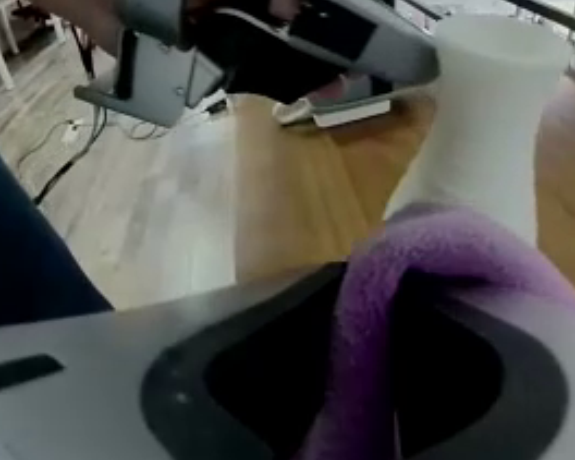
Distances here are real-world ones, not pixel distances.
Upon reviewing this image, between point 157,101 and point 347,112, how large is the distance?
0.954ft

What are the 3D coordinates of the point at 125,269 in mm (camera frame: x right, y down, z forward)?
(-601, 169, 1266)

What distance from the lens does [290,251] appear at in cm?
29.6

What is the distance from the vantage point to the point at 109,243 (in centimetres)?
135.2

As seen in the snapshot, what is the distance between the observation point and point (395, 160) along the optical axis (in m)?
0.344

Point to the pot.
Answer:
[493,114]

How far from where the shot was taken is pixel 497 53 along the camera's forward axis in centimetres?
9.3

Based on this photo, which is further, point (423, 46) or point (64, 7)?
point (64, 7)

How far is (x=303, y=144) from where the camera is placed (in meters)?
0.382

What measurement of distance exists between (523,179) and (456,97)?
0.056 meters

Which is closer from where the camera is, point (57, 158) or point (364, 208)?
point (364, 208)

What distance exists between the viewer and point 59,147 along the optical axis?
1.858 metres

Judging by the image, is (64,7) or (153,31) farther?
(64,7)

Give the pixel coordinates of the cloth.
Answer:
(382, 343)

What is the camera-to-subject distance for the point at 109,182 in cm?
158.1

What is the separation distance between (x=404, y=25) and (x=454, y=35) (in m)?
0.022

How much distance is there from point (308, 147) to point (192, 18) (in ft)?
0.880

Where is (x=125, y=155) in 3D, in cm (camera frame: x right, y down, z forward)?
(-86.8, -34.0, 169.4)

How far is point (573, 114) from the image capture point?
0.329 meters
